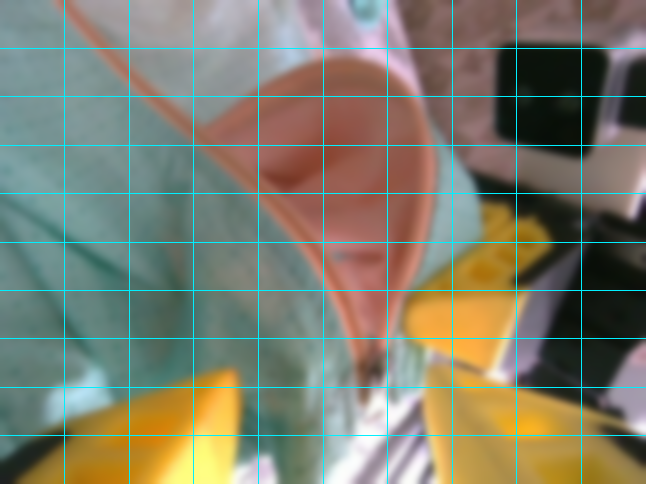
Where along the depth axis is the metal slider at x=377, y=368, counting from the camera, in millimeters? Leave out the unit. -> 121
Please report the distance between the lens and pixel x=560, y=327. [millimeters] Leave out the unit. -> 163
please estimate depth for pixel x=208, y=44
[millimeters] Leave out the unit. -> 215
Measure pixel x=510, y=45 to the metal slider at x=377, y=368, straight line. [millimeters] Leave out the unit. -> 127
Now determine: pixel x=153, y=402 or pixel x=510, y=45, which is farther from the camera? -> pixel x=510, y=45
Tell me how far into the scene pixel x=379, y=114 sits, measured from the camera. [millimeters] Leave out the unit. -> 147
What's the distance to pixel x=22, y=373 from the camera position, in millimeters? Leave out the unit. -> 117
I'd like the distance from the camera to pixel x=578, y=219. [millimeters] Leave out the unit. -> 147
